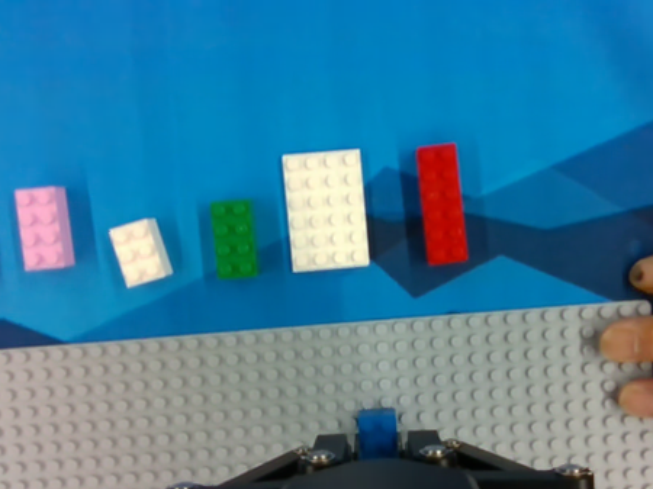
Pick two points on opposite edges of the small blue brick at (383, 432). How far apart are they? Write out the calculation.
Real size ≈ 1.6 cm
Endpoints: (358, 434), (397, 432)
Size in pixels = √((397 - 358)² + (434 - 432)²) = 39 px
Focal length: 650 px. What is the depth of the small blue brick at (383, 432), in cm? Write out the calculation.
Depth = focal length · real size / size in pixels = 650 · 1.6 / 39 = 26.7 cm
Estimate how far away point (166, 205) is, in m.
0.275
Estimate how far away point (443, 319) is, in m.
0.280
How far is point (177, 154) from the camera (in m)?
0.273
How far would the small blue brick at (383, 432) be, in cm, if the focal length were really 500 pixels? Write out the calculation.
Depth = focal length · real size / size in pixels = 500 · 1.6 / 39 = 20.5 cm
